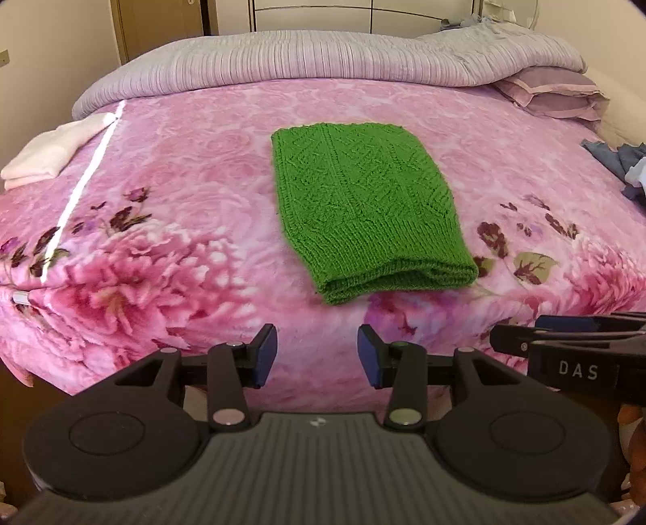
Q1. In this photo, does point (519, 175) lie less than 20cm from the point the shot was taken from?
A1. No

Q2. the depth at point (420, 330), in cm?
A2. Its depth is about 27cm.

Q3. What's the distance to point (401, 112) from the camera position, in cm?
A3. It's 64cm away.

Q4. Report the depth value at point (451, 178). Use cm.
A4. Around 42cm.

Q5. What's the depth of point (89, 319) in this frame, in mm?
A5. Roughly 255mm.

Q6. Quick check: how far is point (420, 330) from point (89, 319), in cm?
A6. They're about 35cm apart.

